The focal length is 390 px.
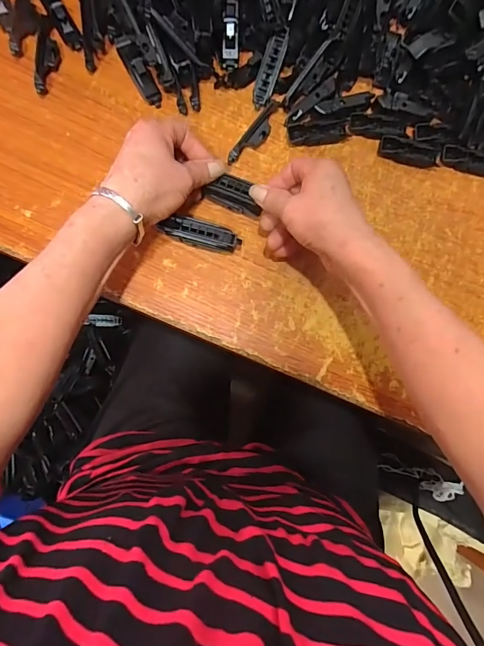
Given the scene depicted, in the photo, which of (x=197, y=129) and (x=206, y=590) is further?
(x=197, y=129)

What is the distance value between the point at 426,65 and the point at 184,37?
245 millimetres

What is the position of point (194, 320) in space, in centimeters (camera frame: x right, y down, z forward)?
(-4.7, -0.3, 38.5)

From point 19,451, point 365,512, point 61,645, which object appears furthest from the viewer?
point 19,451

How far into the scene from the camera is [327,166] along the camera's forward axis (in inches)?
13.05

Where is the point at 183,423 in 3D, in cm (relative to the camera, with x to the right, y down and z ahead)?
(-6.9, 11.8, 45.9)

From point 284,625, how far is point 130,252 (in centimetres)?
31.9

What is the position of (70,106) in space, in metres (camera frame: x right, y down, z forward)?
(-0.175, -0.220, 0.397)

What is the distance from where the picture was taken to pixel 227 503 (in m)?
0.29

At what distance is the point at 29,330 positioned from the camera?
268 millimetres

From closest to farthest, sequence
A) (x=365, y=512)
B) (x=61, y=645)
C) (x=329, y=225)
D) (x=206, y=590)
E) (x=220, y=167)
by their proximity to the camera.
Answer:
1. (x=61, y=645)
2. (x=206, y=590)
3. (x=329, y=225)
4. (x=220, y=167)
5. (x=365, y=512)

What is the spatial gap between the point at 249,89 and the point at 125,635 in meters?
0.47

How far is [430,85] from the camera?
0.40 meters

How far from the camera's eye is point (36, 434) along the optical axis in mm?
649

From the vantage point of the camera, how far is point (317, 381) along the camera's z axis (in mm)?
389

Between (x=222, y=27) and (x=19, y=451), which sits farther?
(x=19, y=451)

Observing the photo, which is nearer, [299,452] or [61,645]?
[61,645]

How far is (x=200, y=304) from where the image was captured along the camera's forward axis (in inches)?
15.31

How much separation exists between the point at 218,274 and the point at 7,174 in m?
0.23

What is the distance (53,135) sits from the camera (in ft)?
1.28

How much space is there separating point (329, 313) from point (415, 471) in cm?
31.2

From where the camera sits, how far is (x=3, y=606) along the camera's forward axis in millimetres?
179

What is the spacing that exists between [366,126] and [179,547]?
1.390 ft
